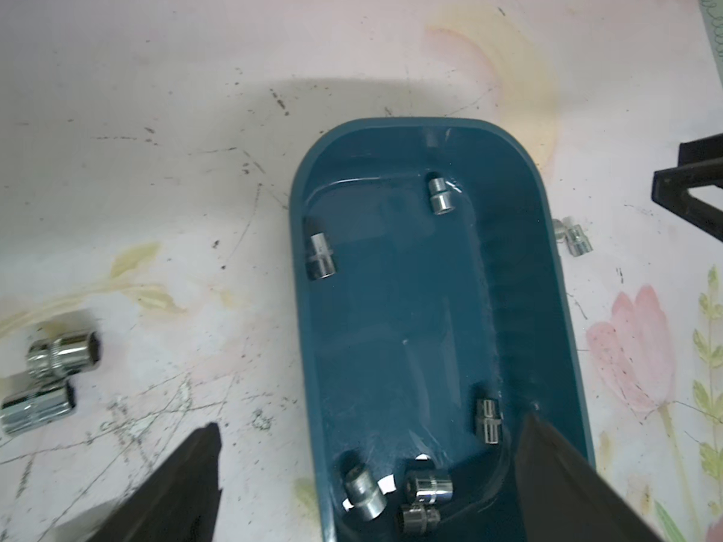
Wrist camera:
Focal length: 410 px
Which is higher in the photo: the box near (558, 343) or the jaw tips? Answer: the box near (558, 343)
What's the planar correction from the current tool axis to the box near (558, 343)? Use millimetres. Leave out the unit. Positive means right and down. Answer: [118, 92]
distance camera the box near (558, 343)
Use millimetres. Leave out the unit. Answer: 255
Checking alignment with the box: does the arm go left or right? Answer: right
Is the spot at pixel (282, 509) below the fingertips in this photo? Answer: yes
